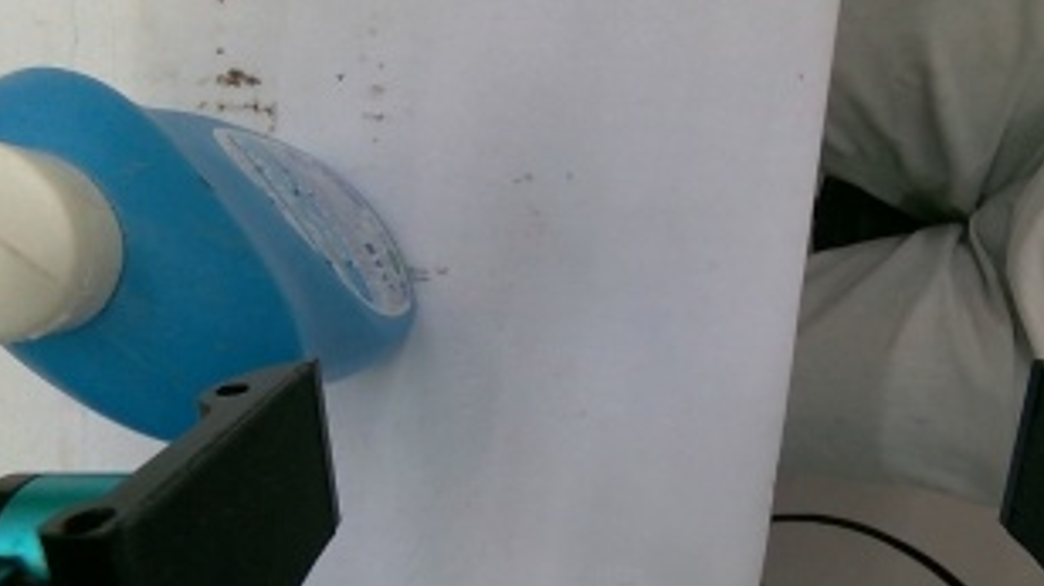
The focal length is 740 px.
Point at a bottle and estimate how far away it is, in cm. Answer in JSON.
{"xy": [127, 242], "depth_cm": 13.3}
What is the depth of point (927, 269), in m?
0.465
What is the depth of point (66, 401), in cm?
30.4
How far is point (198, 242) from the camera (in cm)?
14.3
